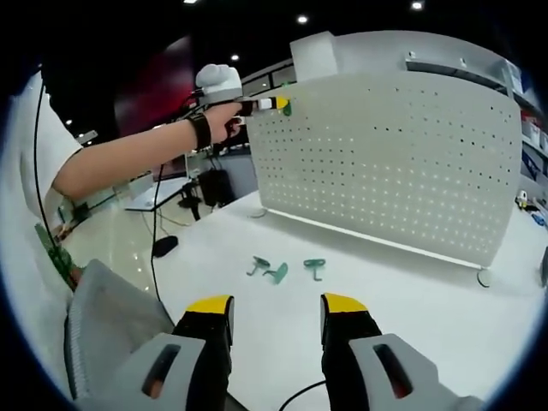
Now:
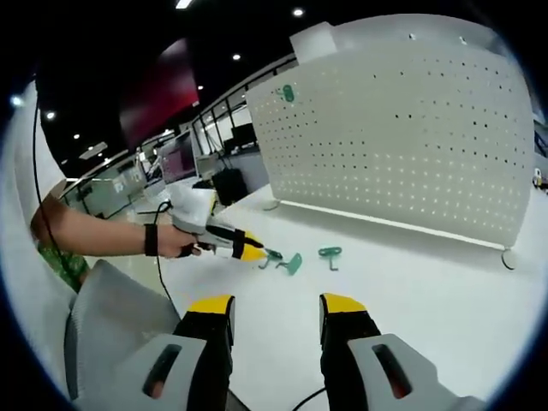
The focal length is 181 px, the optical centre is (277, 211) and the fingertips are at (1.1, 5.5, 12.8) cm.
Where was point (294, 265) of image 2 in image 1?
[281, 274]
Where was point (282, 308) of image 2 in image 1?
[270, 314]
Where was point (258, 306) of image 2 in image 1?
[247, 311]
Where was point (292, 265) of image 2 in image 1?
[279, 273]
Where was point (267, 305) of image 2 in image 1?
[256, 310]
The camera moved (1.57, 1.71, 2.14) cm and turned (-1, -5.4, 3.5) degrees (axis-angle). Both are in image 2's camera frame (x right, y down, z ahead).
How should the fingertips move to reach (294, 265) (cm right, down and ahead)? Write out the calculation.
Same point in image 1: (281, 274)
Lens distortion: small
Without the rotation = (281, 274) rotated by (1, 5.4, -3.5) degrees = (302, 270)
Disparity in x = 302 - 294 = 8 px, too small to triangulate
Depth ≈ 31.3 cm
Right of the camera ≈ 3.2 cm
Down from the camera ≈ 9.7 cm
Offset = (right, down, depth) - fingertips = (3.2, 9.7, 31.3) - (1.1, 5.5, 12.8) = (2.1, 4.2, 18.5) cm
Between the fingers? no
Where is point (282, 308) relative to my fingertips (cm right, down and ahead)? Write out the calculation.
Same point in image 1: (270, 314)
Lens distortion: too large to triangulate
Depth ≈ 24.9 cm
Right of the camera ≈ 0.9 cm
Down from the camera ≈ 14.8 cm
Offset = (right, down, depth) - fingertips = (0.9, 14.8, 24.9) - (1.1, 5.5, 12.8) = (-0.2, 9.3, 12.1) cm
Between the fingers? no
